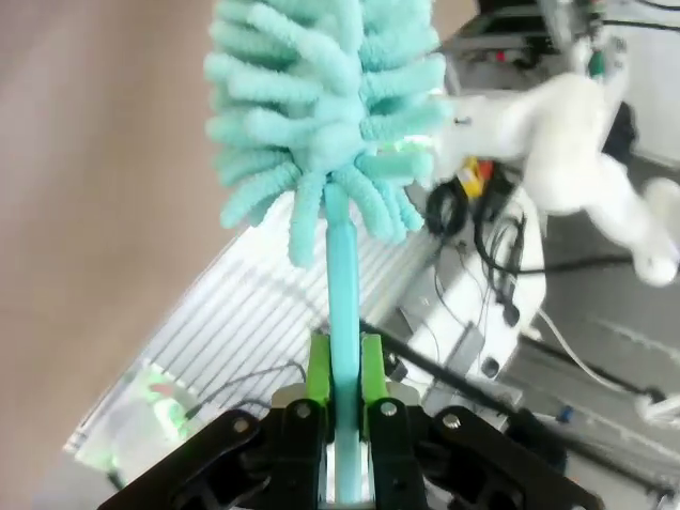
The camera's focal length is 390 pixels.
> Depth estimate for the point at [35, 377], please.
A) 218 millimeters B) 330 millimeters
B
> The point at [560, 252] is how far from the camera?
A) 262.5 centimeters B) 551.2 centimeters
A
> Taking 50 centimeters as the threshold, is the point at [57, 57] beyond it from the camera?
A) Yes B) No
B
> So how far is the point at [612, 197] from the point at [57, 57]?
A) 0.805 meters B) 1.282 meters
A
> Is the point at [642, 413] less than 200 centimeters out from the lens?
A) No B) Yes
B
